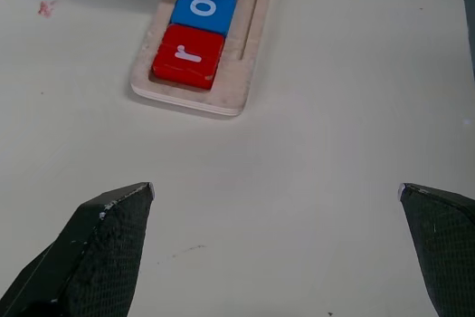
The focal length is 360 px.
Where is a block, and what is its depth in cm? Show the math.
Position in the image: (202, 8)
Edges: (178, 1), (232, 15)
Size in pixels = sqrt((232 - 178)**2 + (15 - 1)**2) = 56 px
Real size ~ 3.1 cm
Depth = focal length * real size / size in pixels = 360 * 3.1 / 56 = 19.9 cm
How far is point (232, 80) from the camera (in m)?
0.185
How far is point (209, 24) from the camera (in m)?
0.193
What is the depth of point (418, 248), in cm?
9.3
